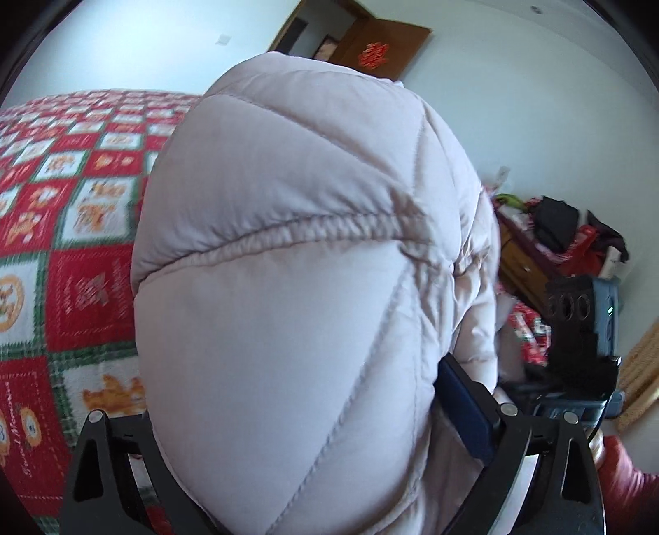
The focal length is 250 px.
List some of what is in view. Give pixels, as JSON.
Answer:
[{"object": "puffy pale pink quilted jacket", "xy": [288, 288]}, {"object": "brown door", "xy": [382, 49]}, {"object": "cluttered wooden cabinet", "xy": [568, 230]}]

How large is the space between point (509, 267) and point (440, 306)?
54.33 inches

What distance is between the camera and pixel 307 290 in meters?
0.068

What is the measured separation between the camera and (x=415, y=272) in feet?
0.257

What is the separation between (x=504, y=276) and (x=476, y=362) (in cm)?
136.2

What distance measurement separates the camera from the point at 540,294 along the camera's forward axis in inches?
39.71

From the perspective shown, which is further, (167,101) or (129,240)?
(167,101)

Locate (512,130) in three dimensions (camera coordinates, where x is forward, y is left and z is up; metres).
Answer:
(1.265, -1.321, 1.127)

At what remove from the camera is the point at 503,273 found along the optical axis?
1148mm

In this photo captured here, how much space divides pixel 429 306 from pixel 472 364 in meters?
0.048

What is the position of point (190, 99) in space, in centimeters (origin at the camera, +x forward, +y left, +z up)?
(81.9, 66.1, 86.0)

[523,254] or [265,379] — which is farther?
[523,254]

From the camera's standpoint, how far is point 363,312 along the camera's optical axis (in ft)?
0.233

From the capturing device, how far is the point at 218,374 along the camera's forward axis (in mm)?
63

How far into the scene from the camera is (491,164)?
1.467 metres

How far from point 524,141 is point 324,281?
6.816 feet

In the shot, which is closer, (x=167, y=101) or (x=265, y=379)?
(x=265, y=379)

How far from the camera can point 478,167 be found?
5.064 feet
